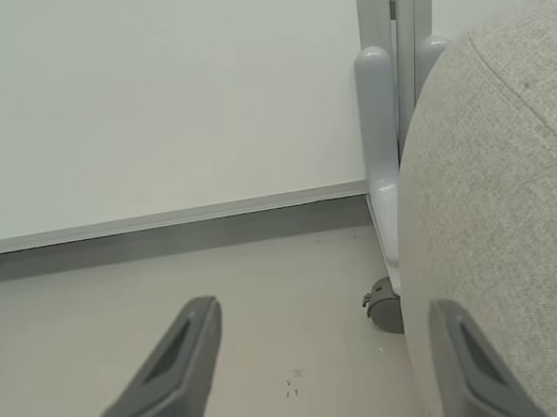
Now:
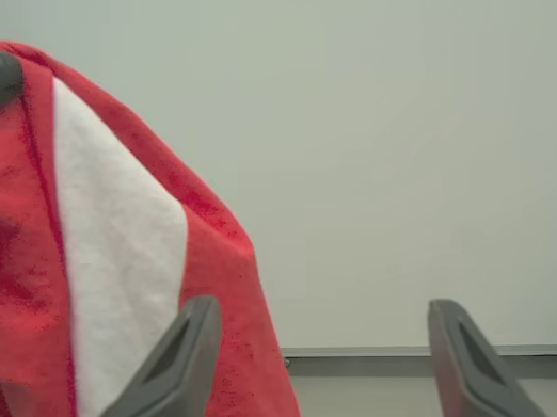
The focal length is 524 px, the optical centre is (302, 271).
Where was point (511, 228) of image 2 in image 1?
[242, 20]
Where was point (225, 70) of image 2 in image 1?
out of view
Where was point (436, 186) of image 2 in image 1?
out of view
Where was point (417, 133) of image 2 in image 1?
out of view
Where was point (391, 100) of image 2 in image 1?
out of view
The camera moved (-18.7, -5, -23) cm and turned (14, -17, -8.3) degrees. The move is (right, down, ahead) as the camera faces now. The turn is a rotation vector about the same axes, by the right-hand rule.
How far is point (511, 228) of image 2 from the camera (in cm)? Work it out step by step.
Same point in image 1: (242, 20)
Lens distortion: small
Corrected for the turn = (242, 20) rotated by (-14, 17, 8.3) degrees = (424, 166)
Parallax in x = 424 - 511 = -87 px
Pixels from centre = 424 - 302 = 122 px
Depth = (focal length * move right - pixels from centre * move ahead) / parallax = (524 * (-18.7) - 122 * (-23)) / (-87) = (-9798.8 - (-2806)) / (-87) = -6992.8 / (-87) = 80.4 cm
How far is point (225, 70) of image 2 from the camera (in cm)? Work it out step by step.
Same point in image 1: out of view, so can't triangulate
Depth ~ 81.7 cm
